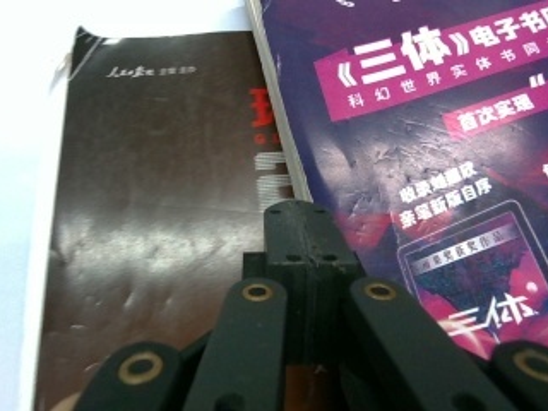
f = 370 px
Query: I'd like the distance from the camera to the dark book at (161, 213). Give it in centimetres.
Result: 12.0 centimetres, roughly.
Query: Report the depth value at the surface at (533, 36). Give it in centimetres.
Result: 13.7 centimetres, roughly.
Query: Which object lies further away from the lens, the surface at (36, 117) or the surface at (300, 264)?
Result: The surface at (36, 117) is further away.
Query: Tell me if the surface at (305, 127) is beyond 9 centimetres from the camera. Answer yes or no.
Result: Yes.
Query: Which one is deeper in the image, the surface at (360, 107) or the surface at (261, 307)?
Result: The surface at (360, 107) is more distant.
Query: Depth reading at the surface at (166, 319)? Give it in centimetres.
Result: Roughly 10.8 centimetres from the viewpoint.
Query: If I drew a straight line from the surface at (305, 127) to the dark book at (161, 213), how long would it be? Give it in centimetres.
Result: I get 5.4 centimetres.
Query: How far is it from the surface at (36, 117) over to the surface at (166, 319)? Give it in centimetres.
Result: Roughly 9.6 centimetres in a straight line.
